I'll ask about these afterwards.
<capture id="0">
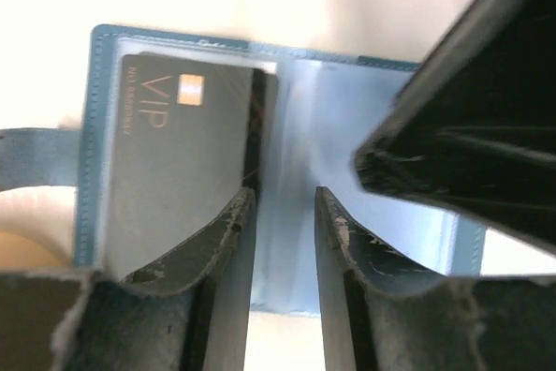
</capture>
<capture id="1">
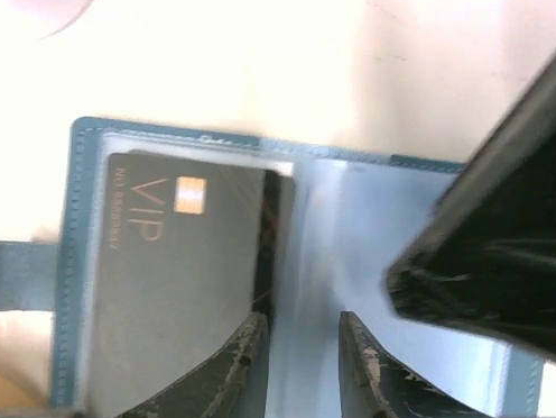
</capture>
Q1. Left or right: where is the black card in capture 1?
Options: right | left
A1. left

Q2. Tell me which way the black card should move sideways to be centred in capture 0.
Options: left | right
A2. right

